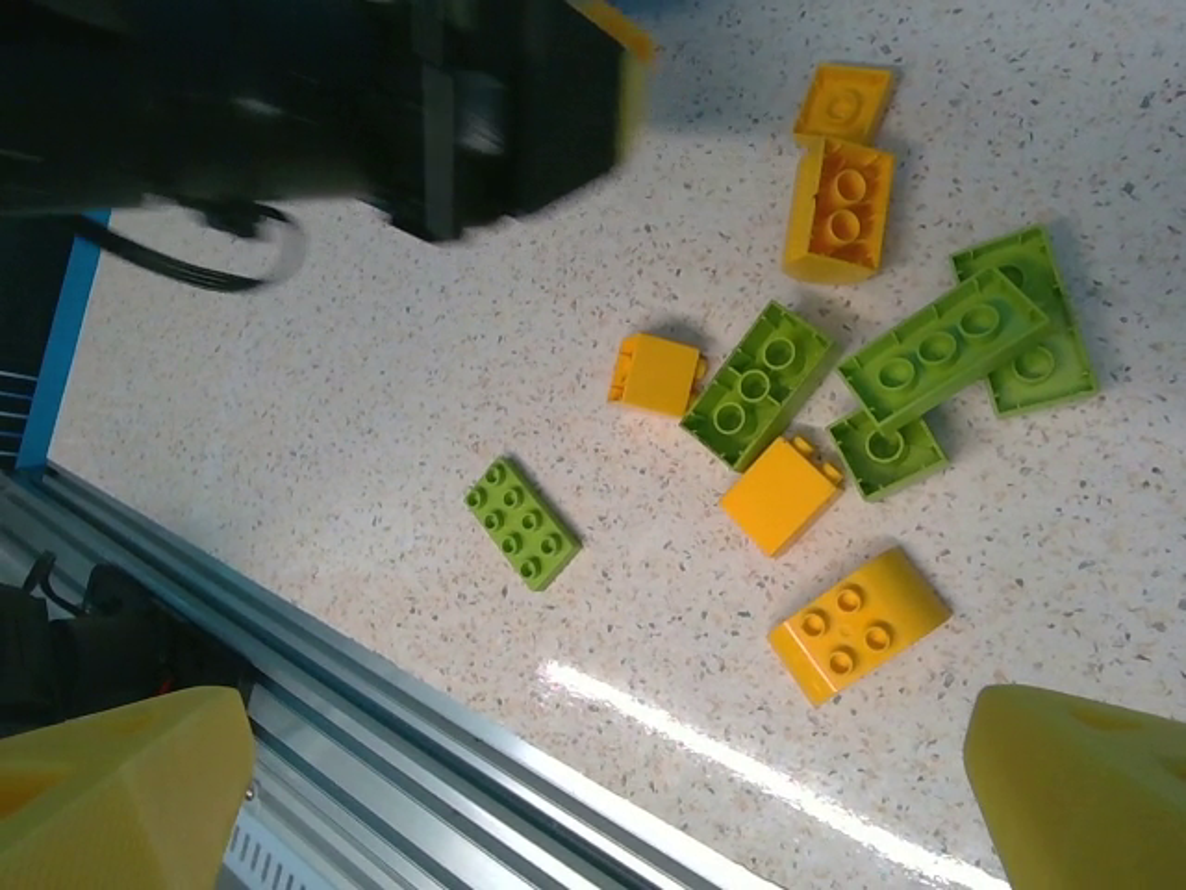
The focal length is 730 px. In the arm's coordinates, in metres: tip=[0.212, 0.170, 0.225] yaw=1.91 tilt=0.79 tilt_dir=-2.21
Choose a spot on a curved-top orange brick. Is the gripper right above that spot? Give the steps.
Curved-top orange brick: at (857, 622)
Where the gripper would land: (870, 626)
Gap right in the picture ≈ -0.005 m
Gap up in the picture ≈ 0.001 m
Picture right, in the arm's axes = (cos(yaw), sin(yaw)) = (cos(1.91), sin(1.91)) = (-0.333, 0.943)
Picture up, in the arm's axes = (-sin(yaw), cos(yaw)) = (-0.943, -0.333)
Move = gap right × picture right + gap up × picture up = -0.005 × (-0.333, 0.943) + 0.001 × (-0.943, -0.333) = (0.001, -0.005) m
Target = tip + move = (0.212, 0.170) + (0.001, -0.005) = (0.213, 0.165) m
Length of the move = √(0.001² + (-0.005)²) = 0.005 m
Lined up (within 0.02 m)? 0.005 < 0.02, so yes
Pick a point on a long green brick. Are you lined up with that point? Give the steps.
Long green brick: at (946, 343)
Where the gripper would land: (870, 626)
Gap right in the picture ≈ 0.034 m
Gap up in the picture ≈ 0.098 m
Picture right, in the arm's axes = (cos(yaw), sin(yaw)) = (cos(1.91), sin(1.91)) = (-0.333, 0.943)
Picture up, in the arm's axes = (-sin(yaw), cos(yaw)) = (-0.943, -0.333)
Move = gap right × picture right + gap up × picture up = 0.034 × (-0.333, 0.943) + 0.098 × (-0.943, -0.333) = (-0.104, -0.001) m
Target = tip + move = (0.212, 0.170) + (-0.104, -0.001) = (0.108, 0.169) m
Length of the move = √((-0.104)² + (-0.001)²) = 0.104 m
Lined up (within 0.02 m)? 0.104 ≥ 0.02, so no
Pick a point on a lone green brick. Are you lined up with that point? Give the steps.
Lone green brick: at (521, 523)
Where the gripper would land: (870, 626)
Gap right in the picture ≈ -0.161 m
Gap up in the picture ≈ 0.044 m
Picture right, in the arm's axes = (cos(yaw), sin(yaw)) = (cos(1.91), sin(1.91)) = (-0.333, 0.943)
Picture up, in the arm's axes = (-sin(yaw), cos(yaw)) = (-0.943, -0.333)
Move = gap right × picture right + gap up × picture up = -0.161 × (-0.333, 0.943) + 0.044 × (-0.943, -0.333) = (0.012, -0.166) m
Target = tip + move = (0.212, 0.170) + (0.012, -0.166) = (0.224, 0.004) m
Length of the move = √(0.012² + (-0.166)²) = 0.166 m
Lined up (within 0.02 m)? 0.166 ≥ 0.02, so no
